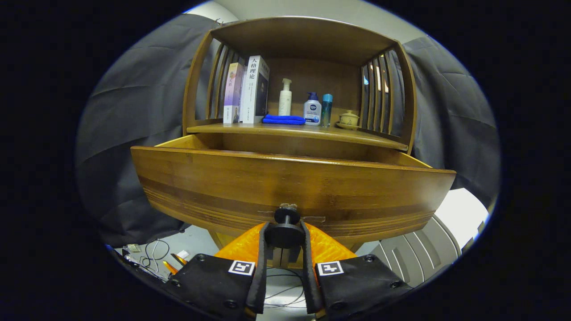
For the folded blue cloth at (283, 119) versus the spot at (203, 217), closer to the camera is the spot at (203, 217).
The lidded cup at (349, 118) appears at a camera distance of 481 millimetres.
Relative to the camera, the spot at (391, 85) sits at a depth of 282 millimetres.
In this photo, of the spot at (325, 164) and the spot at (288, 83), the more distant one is the spot at (288, 83).
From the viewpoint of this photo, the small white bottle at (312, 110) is 468 millimetres away.
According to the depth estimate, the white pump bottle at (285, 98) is 465 millimetres from the camera.
